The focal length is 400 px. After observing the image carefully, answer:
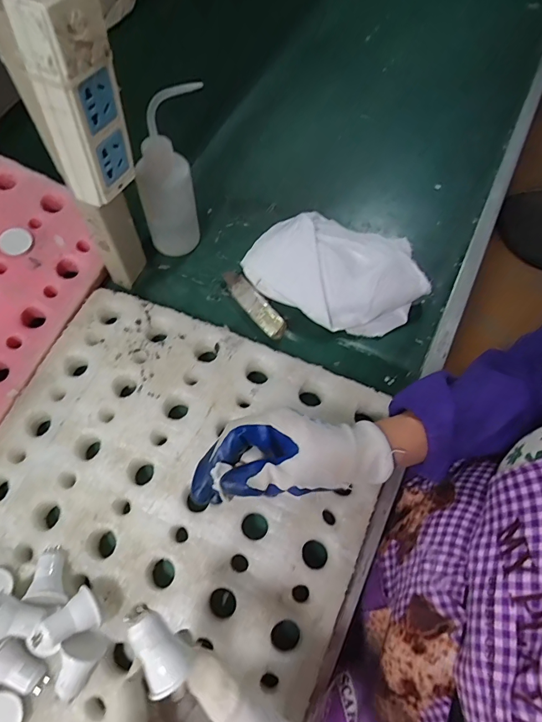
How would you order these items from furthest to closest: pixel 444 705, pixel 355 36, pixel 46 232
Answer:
pixel 355 36, pixel 46 232, pixel 444 705

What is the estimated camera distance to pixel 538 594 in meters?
0.24

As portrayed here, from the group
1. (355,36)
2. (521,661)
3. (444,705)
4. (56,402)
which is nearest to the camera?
(521,661)

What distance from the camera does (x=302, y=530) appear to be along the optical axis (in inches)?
14.02

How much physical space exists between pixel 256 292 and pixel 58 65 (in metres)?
0.28

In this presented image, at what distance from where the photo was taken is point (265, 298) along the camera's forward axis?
1.662 feet

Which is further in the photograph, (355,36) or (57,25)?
(355,36)

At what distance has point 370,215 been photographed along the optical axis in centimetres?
58.6

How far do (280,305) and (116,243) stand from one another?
0.651 feet

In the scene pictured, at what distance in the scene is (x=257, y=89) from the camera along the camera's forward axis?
1.21 meters

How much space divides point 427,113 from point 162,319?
939 millimetres

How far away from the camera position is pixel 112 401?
40.5cm

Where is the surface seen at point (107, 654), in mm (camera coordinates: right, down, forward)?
(-135, 243, 307)

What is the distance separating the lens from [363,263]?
48.9 centimetres

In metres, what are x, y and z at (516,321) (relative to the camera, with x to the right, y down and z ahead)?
(0.976, -0.148, 1.697)

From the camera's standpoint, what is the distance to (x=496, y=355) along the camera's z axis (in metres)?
0.39

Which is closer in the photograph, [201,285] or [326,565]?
[326,565]

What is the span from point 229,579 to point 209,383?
189mm

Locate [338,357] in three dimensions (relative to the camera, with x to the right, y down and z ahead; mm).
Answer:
(78, -2, 488)

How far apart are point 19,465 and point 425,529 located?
387 millimetres

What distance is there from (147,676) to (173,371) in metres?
0.27

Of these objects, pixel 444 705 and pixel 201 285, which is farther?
pixel 201 285

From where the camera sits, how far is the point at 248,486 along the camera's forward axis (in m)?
0.29
